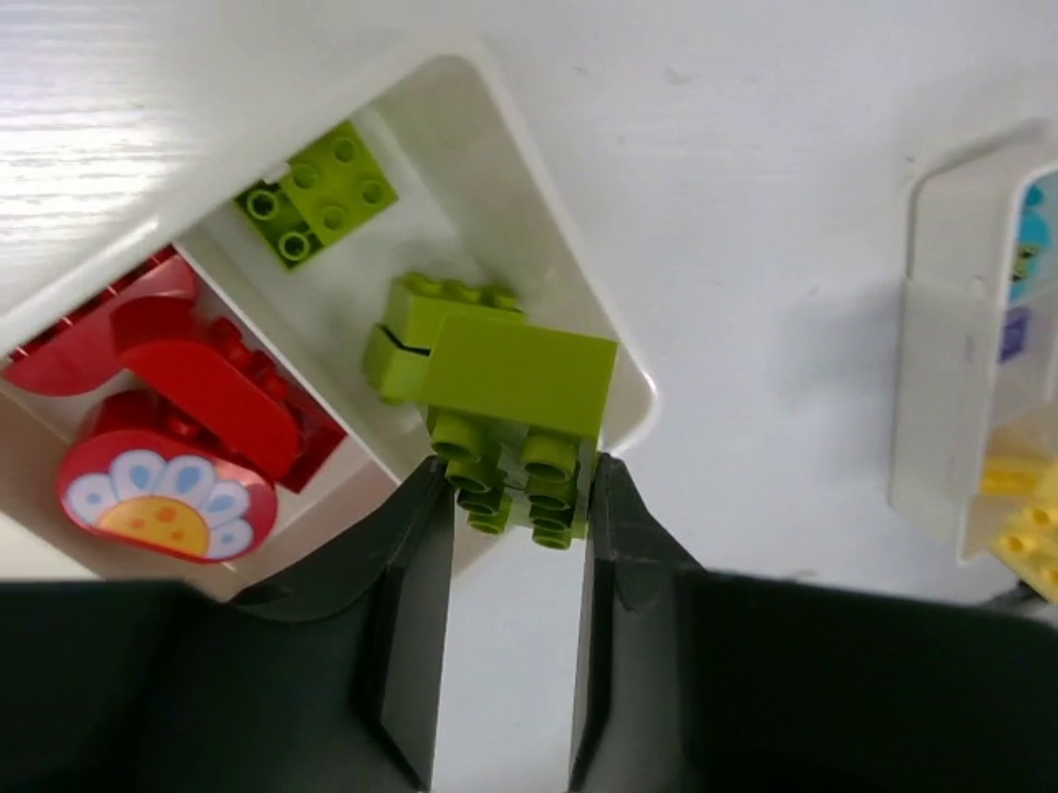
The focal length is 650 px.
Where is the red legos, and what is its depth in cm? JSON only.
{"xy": [199, 380], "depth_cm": 18.4}
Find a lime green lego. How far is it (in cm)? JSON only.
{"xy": [505, 372], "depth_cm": 11.1}
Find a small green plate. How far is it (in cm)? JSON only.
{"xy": [318, 199], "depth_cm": 21.7}
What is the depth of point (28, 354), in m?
0.192
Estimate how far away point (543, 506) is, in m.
0.130
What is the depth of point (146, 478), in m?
0.193
